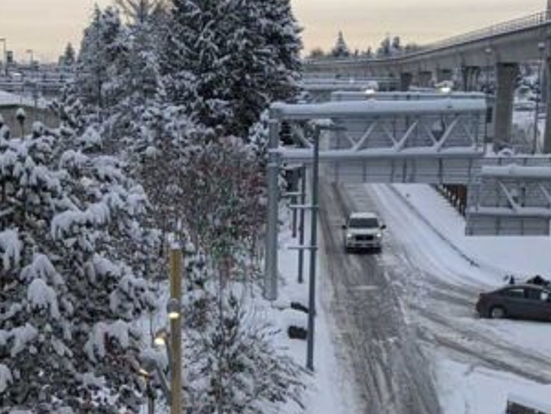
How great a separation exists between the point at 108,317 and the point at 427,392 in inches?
543

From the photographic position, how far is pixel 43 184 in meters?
13.7

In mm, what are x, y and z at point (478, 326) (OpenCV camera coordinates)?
(6739, 4057, 33509)

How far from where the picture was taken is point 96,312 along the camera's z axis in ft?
47.6

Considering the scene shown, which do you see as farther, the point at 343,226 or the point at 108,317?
the point at 343,226

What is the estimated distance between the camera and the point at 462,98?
34379mm

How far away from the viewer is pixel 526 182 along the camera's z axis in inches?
1430

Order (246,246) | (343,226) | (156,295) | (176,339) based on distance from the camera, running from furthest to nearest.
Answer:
(343,226) > (246,246) > (156,295) > (176,339)

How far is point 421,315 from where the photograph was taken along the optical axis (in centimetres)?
3483

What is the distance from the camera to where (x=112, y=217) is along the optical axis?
47.3ft

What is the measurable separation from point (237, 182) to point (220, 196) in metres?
2.20

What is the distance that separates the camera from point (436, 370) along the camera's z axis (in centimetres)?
2829

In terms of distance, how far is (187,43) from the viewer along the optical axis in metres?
57.6

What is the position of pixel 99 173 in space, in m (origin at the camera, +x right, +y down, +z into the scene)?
(-2.75, -0.54, 15.00)

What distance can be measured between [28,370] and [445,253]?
1350 inches

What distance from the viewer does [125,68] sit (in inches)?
3041

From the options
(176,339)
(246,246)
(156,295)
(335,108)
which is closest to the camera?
(176,339)

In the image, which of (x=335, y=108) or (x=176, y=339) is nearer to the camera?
(x=176, y=339)

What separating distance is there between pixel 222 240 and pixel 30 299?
21.6 meters

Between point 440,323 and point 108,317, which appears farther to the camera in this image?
point 440,323

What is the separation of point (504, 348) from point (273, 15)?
32.9 metres

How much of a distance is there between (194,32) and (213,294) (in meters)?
28.4

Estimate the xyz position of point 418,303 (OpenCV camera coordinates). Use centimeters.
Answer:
(523, 360, 3683)
